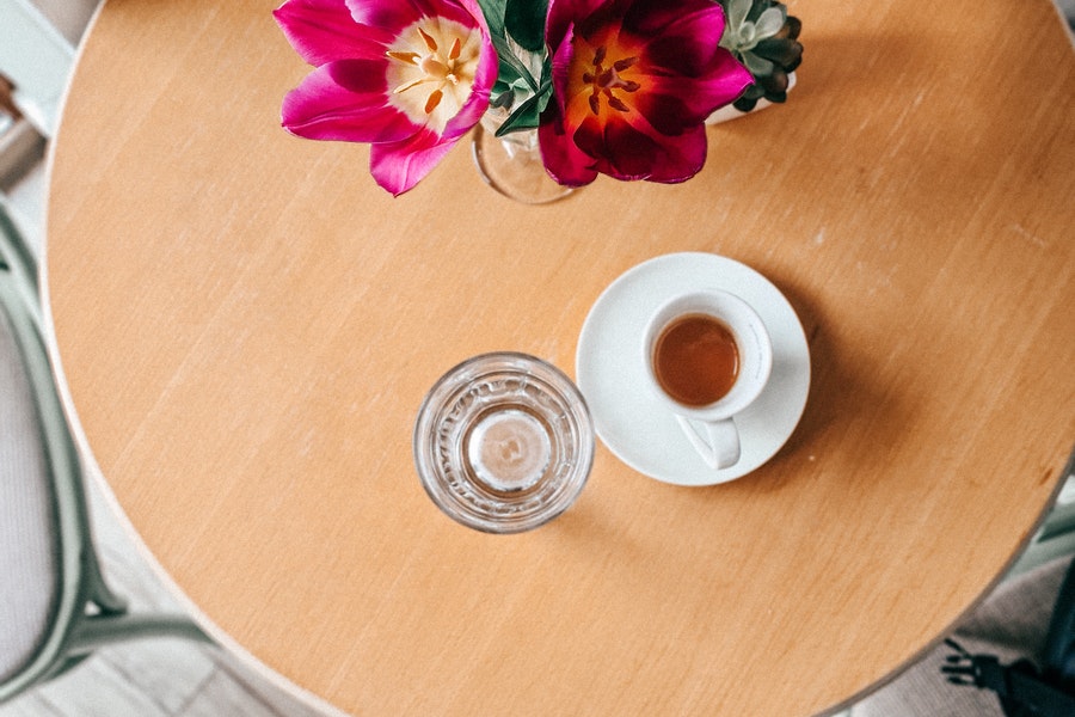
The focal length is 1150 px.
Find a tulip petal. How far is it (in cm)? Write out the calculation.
Pixel: (345, 105)
Endpoints: (284, 99), (417, 127)
Span in pixels = sqrt((417 - 284)^2 + (127 - 99)^2) = 136 px
Actual span: about 5.0 cm
Distance from the camera = focal length * actual span / span in pixels = 1150 * 5.0 / 136 = 42.3 cm
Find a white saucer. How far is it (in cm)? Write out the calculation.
Pixel: (626, 369)
Endpoints: (578, 343), (805, 400)
Span in pixels = sqrt((805 - 578)^2 + (400 - 343)^2) = 234 px
Actual span: about 11.2 cm
Distance from the camera = focal length * actual span / span in pixels = 1150 * 11.2 / 234 = 55.0 cm
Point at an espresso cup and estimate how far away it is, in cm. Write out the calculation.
Pixel: (707, 368)
Endpoints: (700, 292), (717, 469)
Span in pixels = sqrt((717 - 700)^2 + (469 - 292)^2) = 178 px
Actual span: about 8.5 cm
Distance from the camera = focal length * actual span / span in pixels = 1150 * 8.5 / 178 = 54.9 cm
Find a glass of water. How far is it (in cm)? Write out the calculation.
Pixel: (503, 443)
Endpoints: (446, 510), (560, 372)
Span in pixels = sqrt((560 - 446)^2 + (510 - 372)^2) = 179 px
Actual span: about 9.0 cm
Distance from the camera = focal length * actual span / span in pixels = 1150 * 9.0 / 179 = 57.8 cm
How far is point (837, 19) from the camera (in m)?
0.567
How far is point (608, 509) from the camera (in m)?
0.550
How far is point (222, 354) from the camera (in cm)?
57.0
